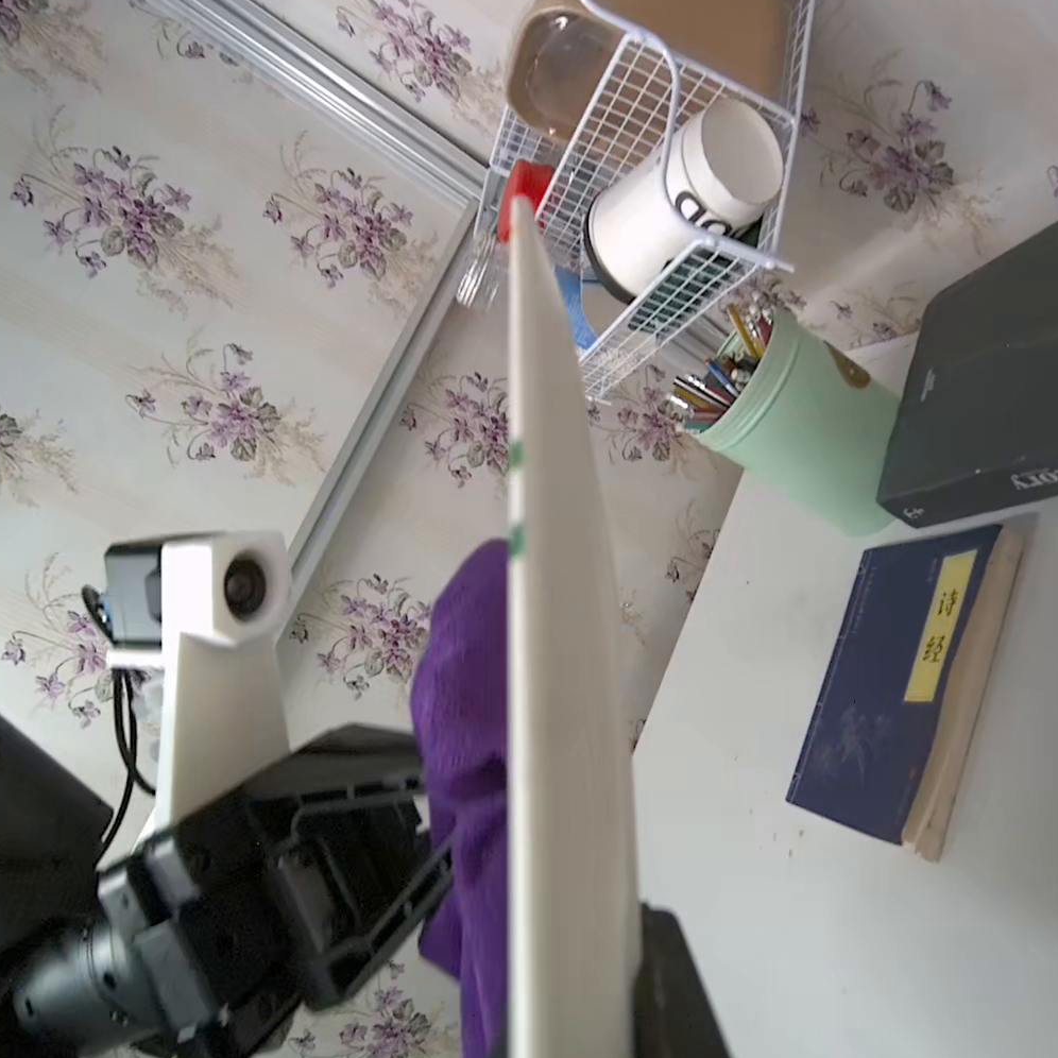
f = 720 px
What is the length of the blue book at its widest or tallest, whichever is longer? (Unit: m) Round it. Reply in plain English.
My estimate is 0.19 m.
